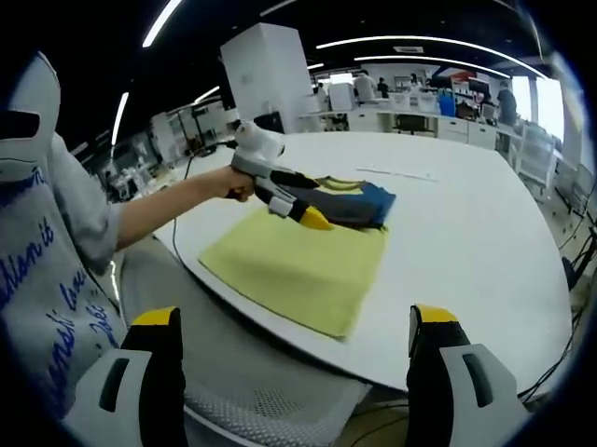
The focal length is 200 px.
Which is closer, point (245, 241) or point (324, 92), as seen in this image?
point (245, 241)

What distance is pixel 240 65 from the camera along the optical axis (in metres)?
2.38

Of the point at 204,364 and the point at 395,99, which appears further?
the point at 395,99

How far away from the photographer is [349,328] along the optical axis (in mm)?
239

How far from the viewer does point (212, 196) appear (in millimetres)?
298

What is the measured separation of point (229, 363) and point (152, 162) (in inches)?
268.06

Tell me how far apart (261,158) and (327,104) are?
2.75m

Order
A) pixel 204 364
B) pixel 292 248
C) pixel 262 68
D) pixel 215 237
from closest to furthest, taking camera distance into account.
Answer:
pixel 204 364 → pixel 292 248 → pixel 215 237 → pixel 262 68

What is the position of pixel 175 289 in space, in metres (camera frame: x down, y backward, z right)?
(0.154, -0.388, -0.281)

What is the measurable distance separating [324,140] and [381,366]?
43.50 inches

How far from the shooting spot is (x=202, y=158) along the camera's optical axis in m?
1.49

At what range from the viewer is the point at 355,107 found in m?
2.31

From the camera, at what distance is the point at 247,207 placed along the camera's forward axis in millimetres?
591

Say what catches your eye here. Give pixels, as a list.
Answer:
- round white table (466, 242)
- grey mesh chair seat (270, 396)

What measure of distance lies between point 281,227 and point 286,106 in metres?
2.85

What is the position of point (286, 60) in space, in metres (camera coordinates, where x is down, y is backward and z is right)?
(-2.615, -2.363, -0.129)

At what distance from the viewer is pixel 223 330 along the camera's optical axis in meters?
0.30

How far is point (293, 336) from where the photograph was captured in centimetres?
24.9
